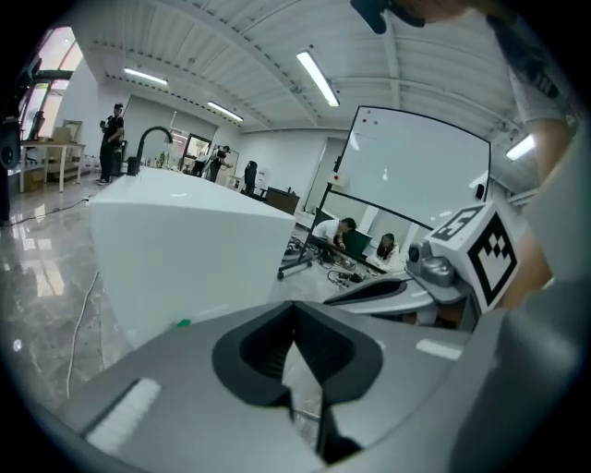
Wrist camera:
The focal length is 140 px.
pixel x=283, y=144 to pixel x=410, y=142 straight line (m): 3.8
true distance pixel x=287, y=139 to pixel x=405, y=227 (m): 3.8
pixel x=339, y=258 z-depth (m): 2.1
pixel x=287, y=139-pixel x=271, y=111 closer to camera: pixel x=271, y=111
nearest pick (pixel x=410, y=142, pixel x=223, y=173): pixel x=410, y=142
pixel x=405, y=227 depth (from camera) (m): 2.4
